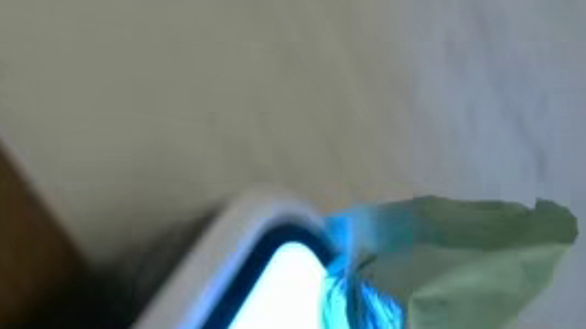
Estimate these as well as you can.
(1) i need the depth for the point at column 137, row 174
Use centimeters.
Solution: Estimated at 23.2 cm.
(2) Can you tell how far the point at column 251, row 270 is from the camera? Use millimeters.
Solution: I'd say 147 mm.
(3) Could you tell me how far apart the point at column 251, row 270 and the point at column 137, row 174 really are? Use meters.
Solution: Somewhere around 0.096 m.
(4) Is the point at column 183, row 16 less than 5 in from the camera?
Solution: no
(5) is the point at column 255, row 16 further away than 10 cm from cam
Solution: yes
